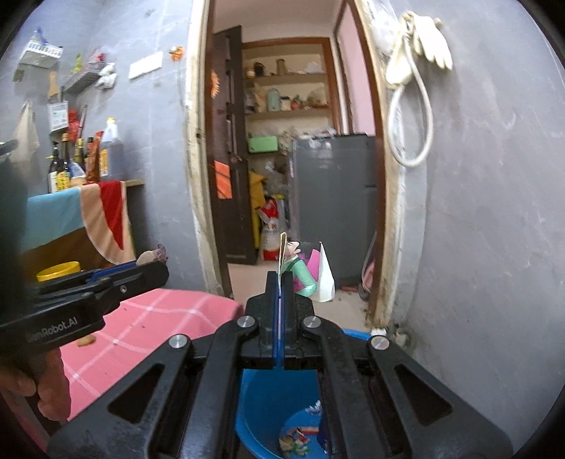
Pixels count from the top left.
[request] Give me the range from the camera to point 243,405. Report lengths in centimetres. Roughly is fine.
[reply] 23 cm.
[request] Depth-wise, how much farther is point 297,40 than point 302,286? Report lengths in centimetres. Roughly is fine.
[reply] 141 cm.
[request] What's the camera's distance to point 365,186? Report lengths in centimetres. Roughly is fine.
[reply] 104 cm.
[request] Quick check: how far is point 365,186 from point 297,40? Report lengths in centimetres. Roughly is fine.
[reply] 167 cm.
